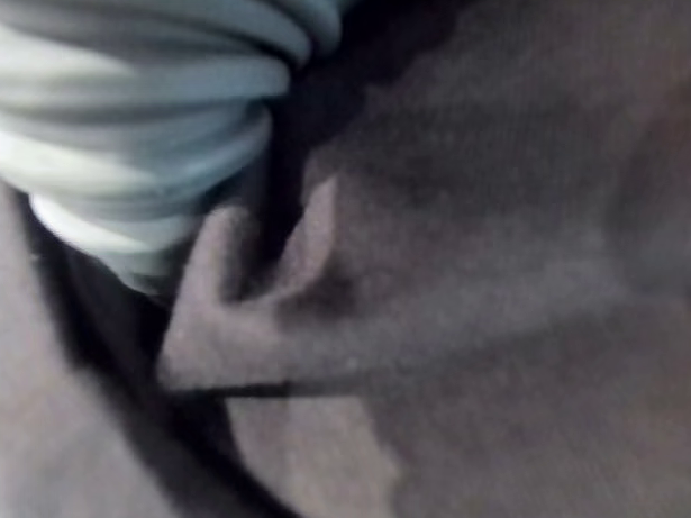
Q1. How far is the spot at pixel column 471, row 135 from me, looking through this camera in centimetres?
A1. 7.3 cm

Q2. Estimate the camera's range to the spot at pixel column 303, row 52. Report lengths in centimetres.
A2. 7.2 cm

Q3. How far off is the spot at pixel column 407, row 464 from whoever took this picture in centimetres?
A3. 7.0 cm

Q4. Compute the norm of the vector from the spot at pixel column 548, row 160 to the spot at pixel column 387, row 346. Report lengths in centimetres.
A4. 5.1 cm

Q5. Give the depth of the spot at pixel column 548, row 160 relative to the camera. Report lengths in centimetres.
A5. 7.5 cm

